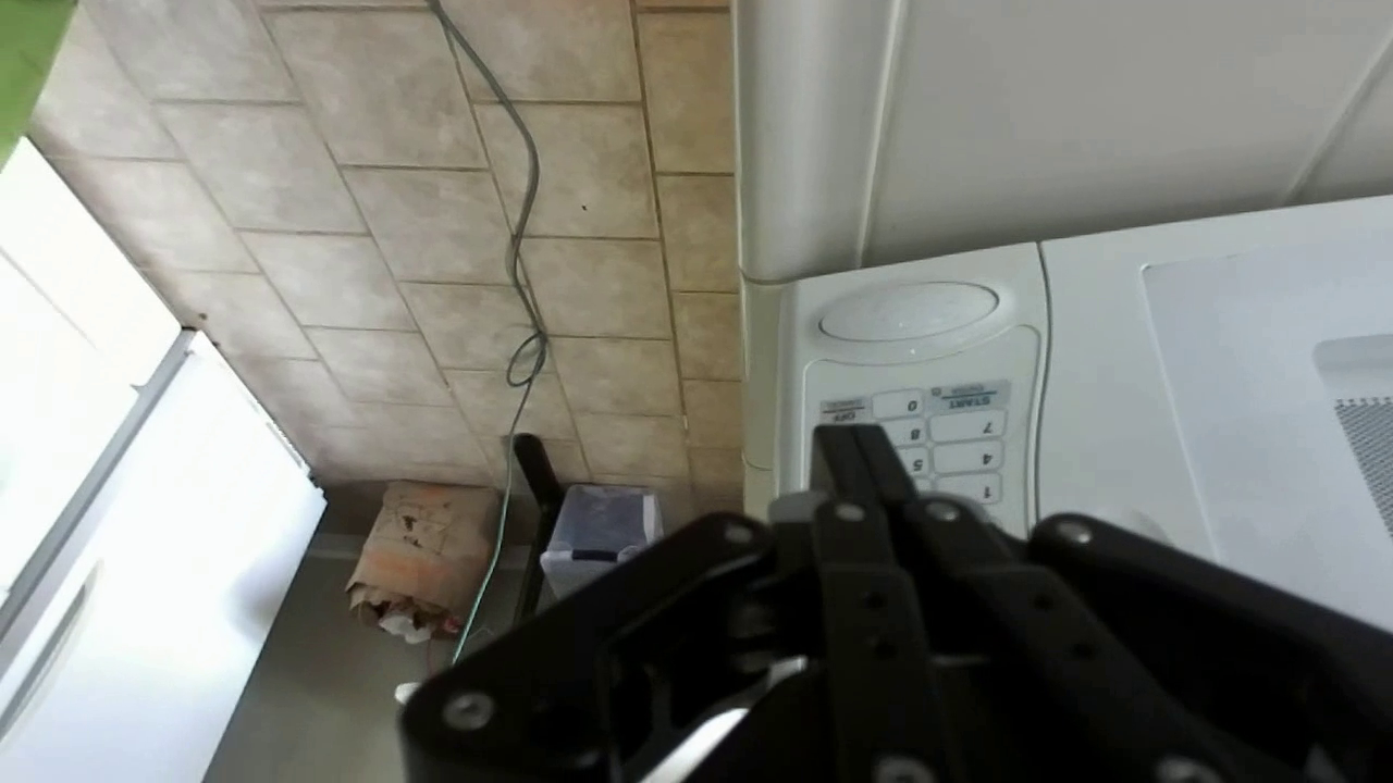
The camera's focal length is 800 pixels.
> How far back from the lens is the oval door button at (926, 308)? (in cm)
Roughly 29.5 centimeters.
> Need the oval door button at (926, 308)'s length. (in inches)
It's about 2.5 inches long.
